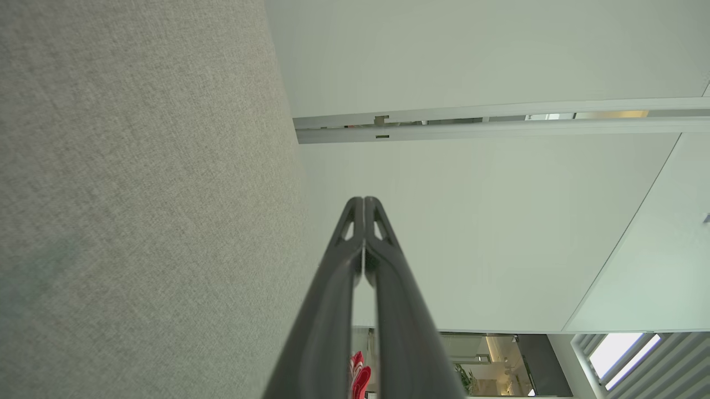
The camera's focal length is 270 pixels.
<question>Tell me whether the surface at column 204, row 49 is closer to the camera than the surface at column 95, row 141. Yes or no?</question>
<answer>No</answer>
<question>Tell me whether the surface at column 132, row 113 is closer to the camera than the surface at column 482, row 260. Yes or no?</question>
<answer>Yes</answer>
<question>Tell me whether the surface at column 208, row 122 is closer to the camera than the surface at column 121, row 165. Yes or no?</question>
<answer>No</answer>
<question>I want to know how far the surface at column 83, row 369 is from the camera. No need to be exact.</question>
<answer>Close to 0.12 meters.</answer>
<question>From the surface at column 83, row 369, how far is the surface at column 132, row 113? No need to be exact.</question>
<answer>Looks like 0.13 meters.</answer>
